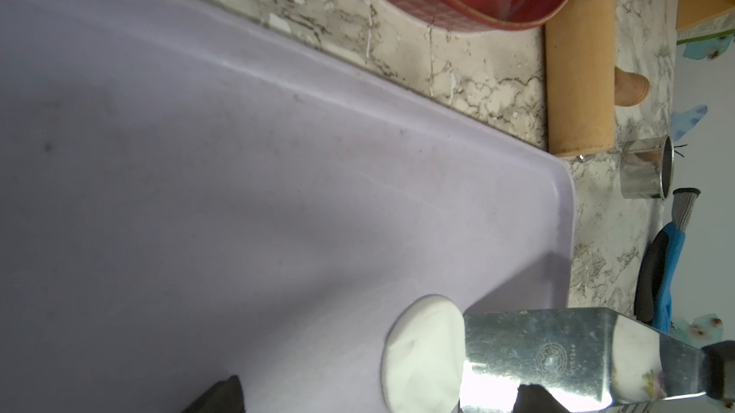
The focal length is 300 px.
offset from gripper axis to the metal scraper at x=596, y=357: right: 118 mm, then down: 40 mm
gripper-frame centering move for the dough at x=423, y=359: right: 24 mm, then down: 37 mm
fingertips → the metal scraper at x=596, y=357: 134 mm
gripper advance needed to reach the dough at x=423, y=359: 46 mm
